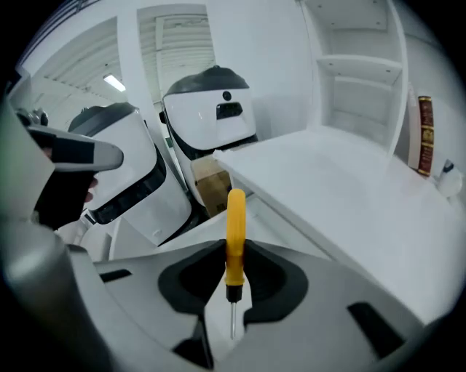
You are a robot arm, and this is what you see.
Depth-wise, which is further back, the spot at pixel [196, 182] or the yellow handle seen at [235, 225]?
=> the spot at pixel [196, 182]
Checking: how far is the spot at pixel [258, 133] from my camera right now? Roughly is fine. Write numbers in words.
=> ninety centimetres
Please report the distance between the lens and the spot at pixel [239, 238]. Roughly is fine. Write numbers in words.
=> ten centimetres
